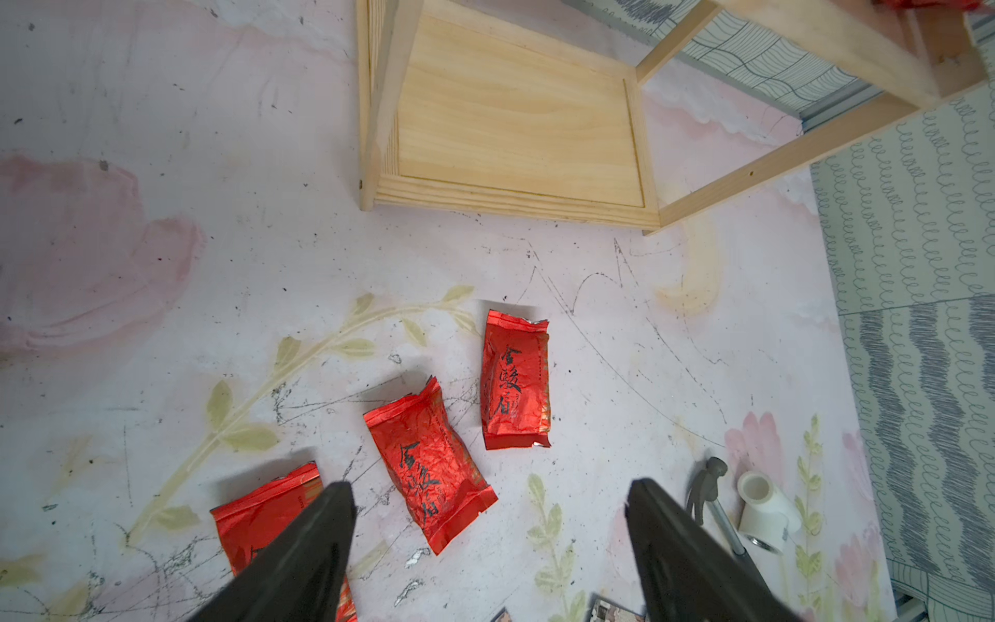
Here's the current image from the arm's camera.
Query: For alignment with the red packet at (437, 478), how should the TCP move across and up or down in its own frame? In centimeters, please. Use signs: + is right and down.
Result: (-3.5, 11.2)
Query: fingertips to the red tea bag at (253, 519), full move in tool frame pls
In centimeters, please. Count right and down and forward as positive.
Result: (-13.7, 10.7, 6.4)
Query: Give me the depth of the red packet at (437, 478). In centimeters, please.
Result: 23.0
